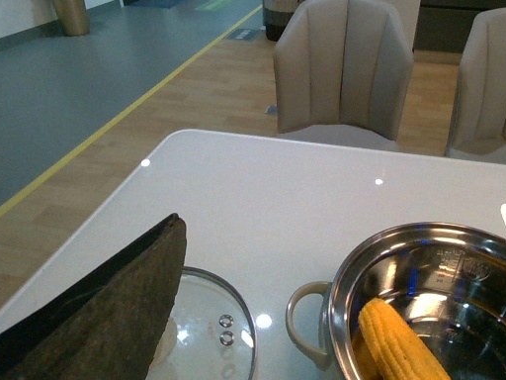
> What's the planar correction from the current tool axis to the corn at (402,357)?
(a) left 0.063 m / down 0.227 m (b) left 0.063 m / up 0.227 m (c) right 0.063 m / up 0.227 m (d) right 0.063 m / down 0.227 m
(d) right 0.063 m / down 0.227 m
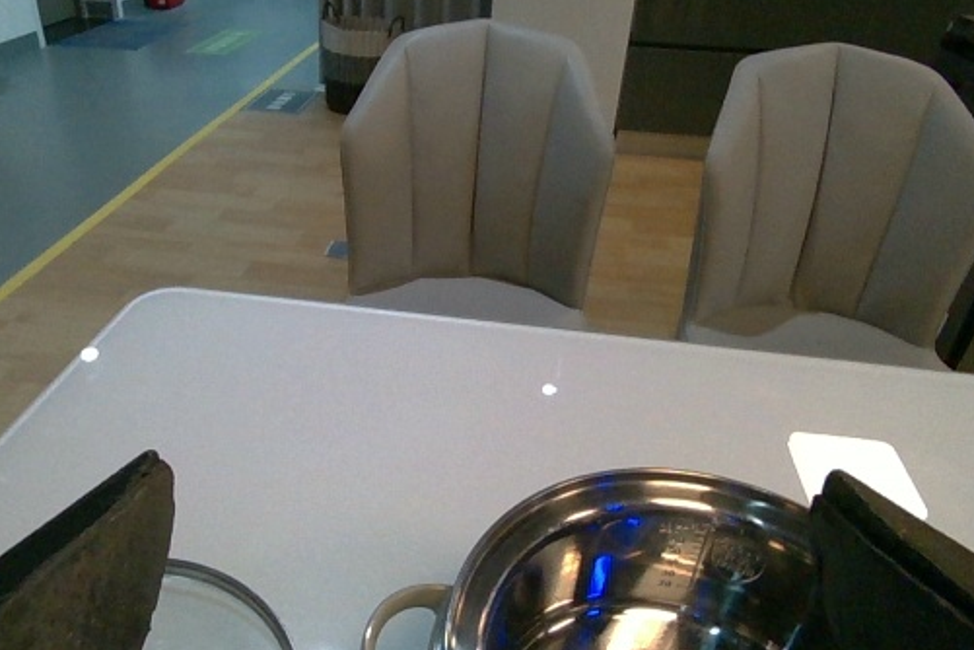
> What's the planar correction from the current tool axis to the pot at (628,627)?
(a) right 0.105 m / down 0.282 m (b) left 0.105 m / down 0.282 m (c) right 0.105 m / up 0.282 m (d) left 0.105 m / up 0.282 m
(a) right 0.105 m / down 0.282 m
